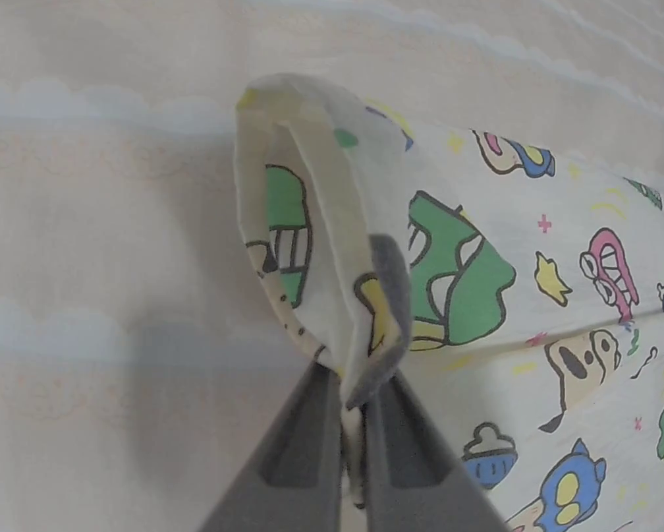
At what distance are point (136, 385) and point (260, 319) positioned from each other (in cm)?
4.3

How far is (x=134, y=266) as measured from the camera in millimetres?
101

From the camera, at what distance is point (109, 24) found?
10.3 cm

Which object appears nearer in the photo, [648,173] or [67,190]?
[67,190]

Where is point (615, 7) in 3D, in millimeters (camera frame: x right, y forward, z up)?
(333, 239, 275)

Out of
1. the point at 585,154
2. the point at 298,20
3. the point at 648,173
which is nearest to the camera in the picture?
the point at 298,20

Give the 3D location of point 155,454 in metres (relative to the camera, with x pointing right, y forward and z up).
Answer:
(-0.053, 0.096, -0.059)

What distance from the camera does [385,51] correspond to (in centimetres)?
13.6

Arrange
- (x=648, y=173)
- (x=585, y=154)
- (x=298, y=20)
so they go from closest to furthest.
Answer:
(x=298, y=20) → (x=585, y=154) → (x=648, y=173)

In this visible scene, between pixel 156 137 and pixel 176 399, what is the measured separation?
3.35 inches

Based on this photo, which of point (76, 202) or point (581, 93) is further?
point (581, 93)

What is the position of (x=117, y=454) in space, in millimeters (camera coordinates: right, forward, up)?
(-64, 92, -60)

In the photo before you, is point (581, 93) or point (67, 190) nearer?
point (67, 190)

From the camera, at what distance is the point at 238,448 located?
0.336ft

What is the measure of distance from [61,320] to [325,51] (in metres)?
0.14

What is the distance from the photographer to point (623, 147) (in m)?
0.18

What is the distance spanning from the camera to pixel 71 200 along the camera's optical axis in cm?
9.6

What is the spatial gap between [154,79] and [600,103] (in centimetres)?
27.5

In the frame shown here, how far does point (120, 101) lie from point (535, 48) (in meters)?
0.24

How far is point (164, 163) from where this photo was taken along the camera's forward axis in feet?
0.35

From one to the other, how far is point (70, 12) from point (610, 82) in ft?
1.17

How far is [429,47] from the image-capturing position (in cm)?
14.4

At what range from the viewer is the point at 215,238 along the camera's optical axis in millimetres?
108
